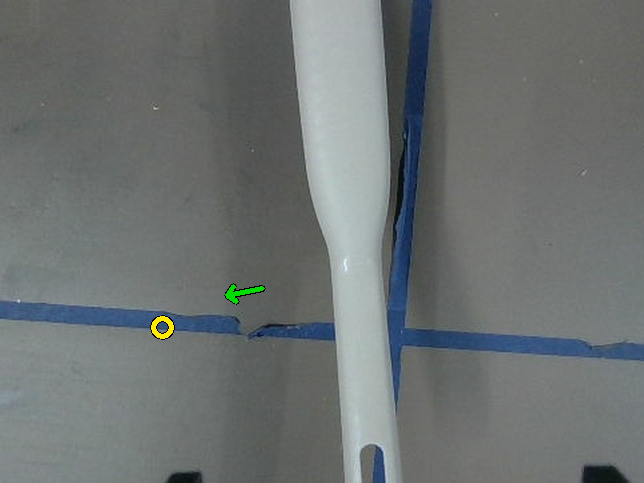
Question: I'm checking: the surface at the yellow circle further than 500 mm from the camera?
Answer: No.

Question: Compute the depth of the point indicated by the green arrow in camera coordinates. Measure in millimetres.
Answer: Approx. 333 mm.

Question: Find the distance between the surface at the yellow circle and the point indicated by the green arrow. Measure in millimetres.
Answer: Approx. 39 mm.

